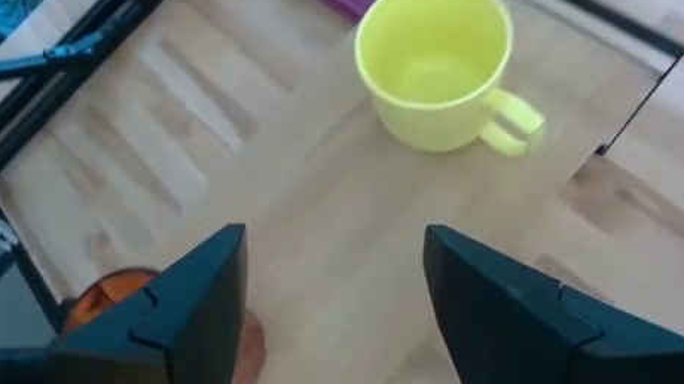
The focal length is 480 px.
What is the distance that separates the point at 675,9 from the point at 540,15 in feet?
0.769

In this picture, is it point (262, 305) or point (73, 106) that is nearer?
point (262, 305)

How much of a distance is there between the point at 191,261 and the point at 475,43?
268 millimetres

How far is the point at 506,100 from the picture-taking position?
0.876ft

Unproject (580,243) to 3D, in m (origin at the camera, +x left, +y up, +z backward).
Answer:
(-0.211, -0.045, -0.448)

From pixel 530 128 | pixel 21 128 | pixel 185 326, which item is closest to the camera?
pixel 185 326

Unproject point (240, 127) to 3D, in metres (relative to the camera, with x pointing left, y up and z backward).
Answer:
(0.120, 0.076, -0.556)

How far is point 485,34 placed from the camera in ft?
0.948

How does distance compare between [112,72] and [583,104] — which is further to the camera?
[112,72]

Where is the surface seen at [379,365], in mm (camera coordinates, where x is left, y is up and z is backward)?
(-24, -112, -323)

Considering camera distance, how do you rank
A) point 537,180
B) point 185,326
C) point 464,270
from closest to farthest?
1. point 185,326
2. point 464,270
3. point 537,180

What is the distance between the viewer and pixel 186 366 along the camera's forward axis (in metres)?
0.062

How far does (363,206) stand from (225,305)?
0.257 meters

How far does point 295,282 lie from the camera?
0.335 metres

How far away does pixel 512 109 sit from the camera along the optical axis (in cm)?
26.7

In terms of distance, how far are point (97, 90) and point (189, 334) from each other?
659 millimetres

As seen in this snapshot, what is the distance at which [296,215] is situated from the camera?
34.2 centimetres

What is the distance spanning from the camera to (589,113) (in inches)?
12.99

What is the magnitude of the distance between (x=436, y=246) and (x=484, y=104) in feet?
0.618

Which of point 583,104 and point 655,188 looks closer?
point 583,104

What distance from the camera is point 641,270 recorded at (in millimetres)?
432

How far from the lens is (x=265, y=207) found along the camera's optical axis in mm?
349

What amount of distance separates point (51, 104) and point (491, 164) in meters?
0.580
